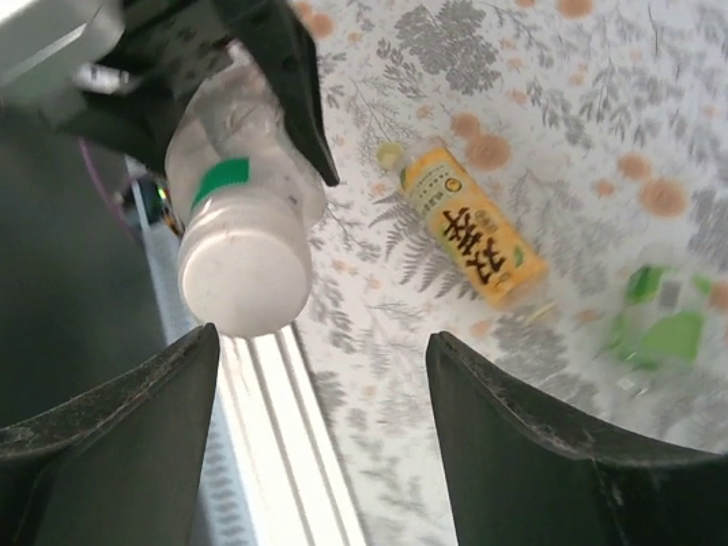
- At a constant speed, which of the whitish cap at column 245, row 271 or the amber bottle at column 474, row 232 would the camera reach sooner if heading straight for it?
- The whitish cap
- If the two were slid sideways, each keeping its distance from the camera, until they overlapped in the picture, which of the whitish cap at column 245, row 271 or the amber bottle at column 474, row 232 would be on top?
- The whitish cap
- From the camera's view, if the gripper moved a little leftward, would the space between it and the amber bottle at column 474, row 232 get larger or smaller?
- Larger
- When the whitish cap at column 245, row 271 is pulled away from the amber bottle at column 474, row 232, which side of the whitish cap at column 245, row 271 goes first, right or left?
- Left
